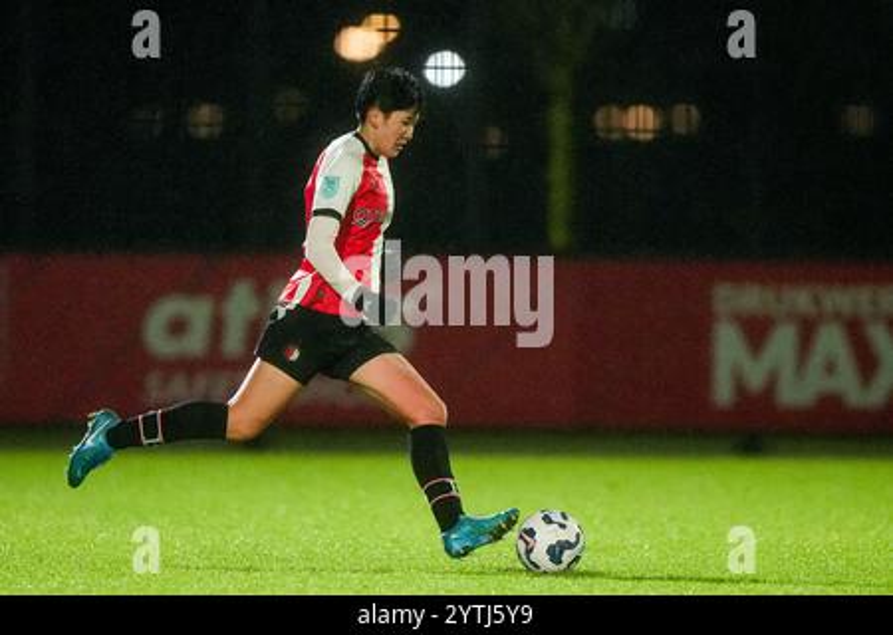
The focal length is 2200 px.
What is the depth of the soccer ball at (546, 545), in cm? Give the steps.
Endpoints: (515, 541), (585, 541)
Physical span ≈ 28.7 cm
Span in the image = 585 - 515 = 70 px
Depth = focal length · physical span / span in the image = 2200 · 28.7 / 70 = 902.0 cm
